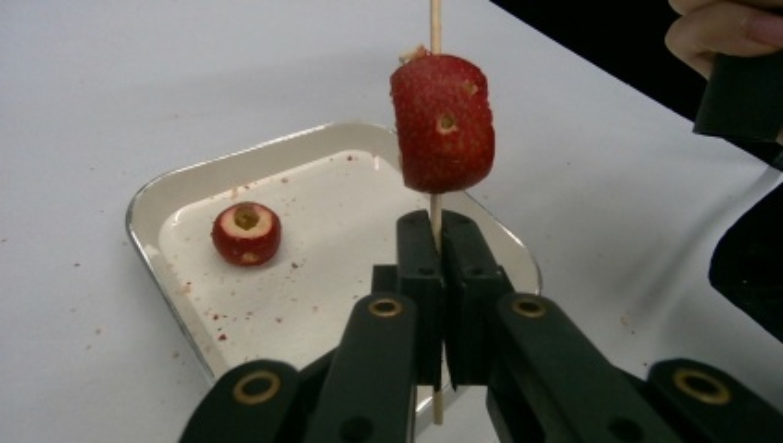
Suppose a half-photo thumbnail must include the red cored fruit at column 246, row 226. Which half, left or right, should it show?
A. right
B. left
B. left
Taking x to grow rightward, would the offset dx = x_object - x_centre for the red cored fruit at column 246, row 226 be negative or positive?
A. positive
B. negative
B. negative
From the camera's own point of view, is the white tray at column 268, row 311 toward its left or right?
A. left
B. right
A. left
